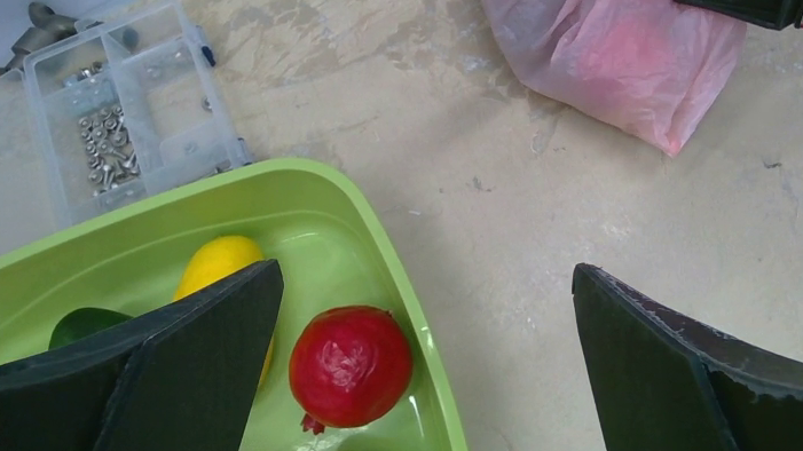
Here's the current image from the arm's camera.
Query: In the picture, is the pink bag at (x=623, y=53) further left or further right than the green tray at (x=110, y=263)?
Result: right
Query: Going sideways, which direction moves the gripper away from the brighter red fruit at (x=351, y=366): right or left?
Result: right
Query: In the wrist camera image, which vertical direction is the pink bag at (x=623, y=53) from the brighter red fruit at (x=351, y=366)? Reply with down or up.
Result: up
Query: Relative to the photo, should the green tray at (x=110, y=263) be pushed down or up so it arrives at the brighter red fruit at (x=351, y=366)?
Result: down
